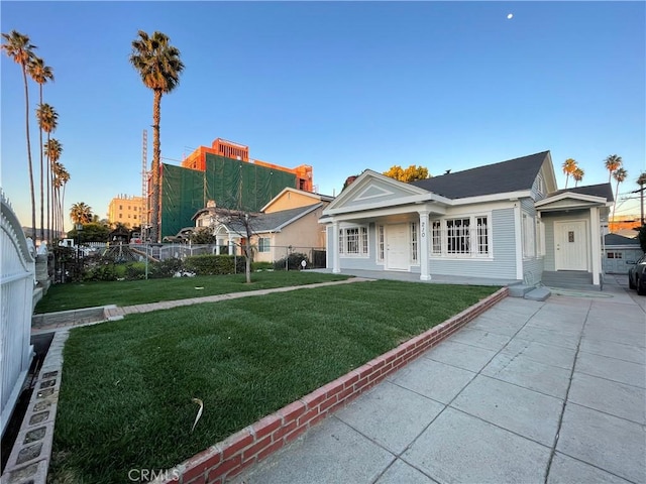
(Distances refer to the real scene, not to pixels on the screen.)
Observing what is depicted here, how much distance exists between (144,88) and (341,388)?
22891 mm

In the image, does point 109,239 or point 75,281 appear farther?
point 109,239

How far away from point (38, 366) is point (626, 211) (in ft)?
195

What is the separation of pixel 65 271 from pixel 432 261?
14233 millimetres

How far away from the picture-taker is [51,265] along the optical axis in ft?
32.1

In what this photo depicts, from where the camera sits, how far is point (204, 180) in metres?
37.1

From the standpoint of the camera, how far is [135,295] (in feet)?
23.2

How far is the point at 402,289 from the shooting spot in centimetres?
770

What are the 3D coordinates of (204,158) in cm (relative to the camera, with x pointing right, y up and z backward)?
(-1816, 1275, -4181)

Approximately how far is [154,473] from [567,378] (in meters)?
4.23

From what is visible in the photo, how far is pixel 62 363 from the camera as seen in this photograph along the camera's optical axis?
289cm

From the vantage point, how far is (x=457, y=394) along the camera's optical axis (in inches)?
113

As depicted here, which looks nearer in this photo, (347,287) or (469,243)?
(347,287)

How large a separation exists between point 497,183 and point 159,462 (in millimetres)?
12218

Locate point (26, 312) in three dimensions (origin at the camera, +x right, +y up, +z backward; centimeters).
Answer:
(-332, -79, -306)

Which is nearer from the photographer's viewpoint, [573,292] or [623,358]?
[623,358]

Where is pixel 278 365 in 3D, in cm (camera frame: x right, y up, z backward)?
(-48, -132, -291)

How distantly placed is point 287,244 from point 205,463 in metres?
17.3

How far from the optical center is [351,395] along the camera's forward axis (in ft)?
9.00

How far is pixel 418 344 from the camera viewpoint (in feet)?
12.6

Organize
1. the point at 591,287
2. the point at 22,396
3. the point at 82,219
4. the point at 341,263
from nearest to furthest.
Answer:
the point at 22,396 → the point at 591,287 → the point at 341,263 → the point at 82,219

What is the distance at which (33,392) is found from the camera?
90.0 inches

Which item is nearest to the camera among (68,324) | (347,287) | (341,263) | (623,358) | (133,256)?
(623,358)
